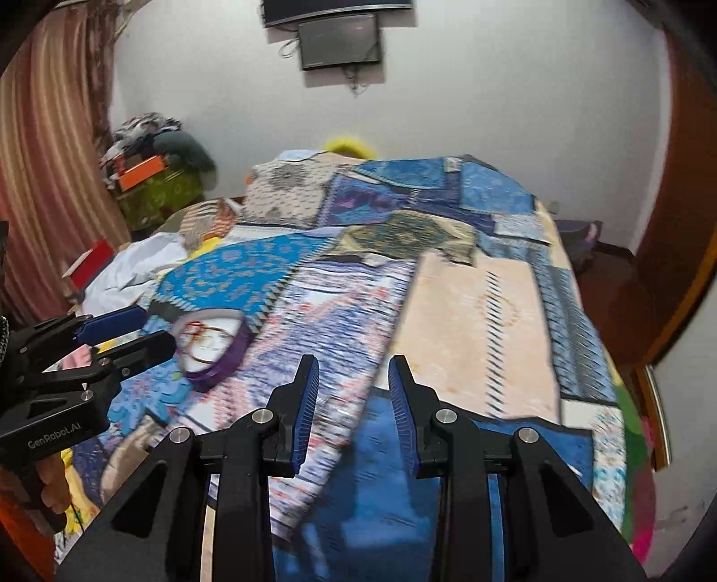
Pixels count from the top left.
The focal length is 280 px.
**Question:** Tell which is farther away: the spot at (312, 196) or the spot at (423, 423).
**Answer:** the spot at (312, 196)

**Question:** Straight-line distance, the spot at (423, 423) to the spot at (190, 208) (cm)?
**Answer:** 129.5 cm

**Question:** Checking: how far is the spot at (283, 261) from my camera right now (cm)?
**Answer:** 41.6 cm

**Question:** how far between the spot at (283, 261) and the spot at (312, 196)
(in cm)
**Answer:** 27.8 cm

